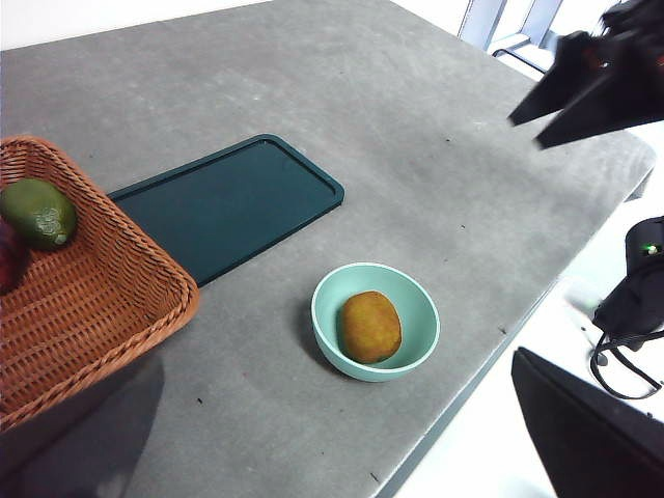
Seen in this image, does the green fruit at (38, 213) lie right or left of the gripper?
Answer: left
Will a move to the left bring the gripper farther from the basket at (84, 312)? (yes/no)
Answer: no
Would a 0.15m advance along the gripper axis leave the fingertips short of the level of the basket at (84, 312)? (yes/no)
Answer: yes
